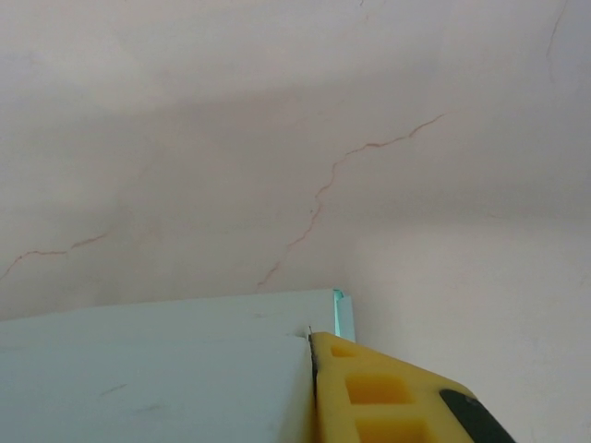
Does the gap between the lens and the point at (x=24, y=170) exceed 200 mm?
Yep.
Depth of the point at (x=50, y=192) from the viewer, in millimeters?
265 mm.
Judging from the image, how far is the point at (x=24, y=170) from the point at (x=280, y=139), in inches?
7.9 in.
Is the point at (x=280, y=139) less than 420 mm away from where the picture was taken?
Yep.
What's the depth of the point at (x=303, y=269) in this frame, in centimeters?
21.5 cm.
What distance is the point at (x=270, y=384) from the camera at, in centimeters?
6.6 cm.
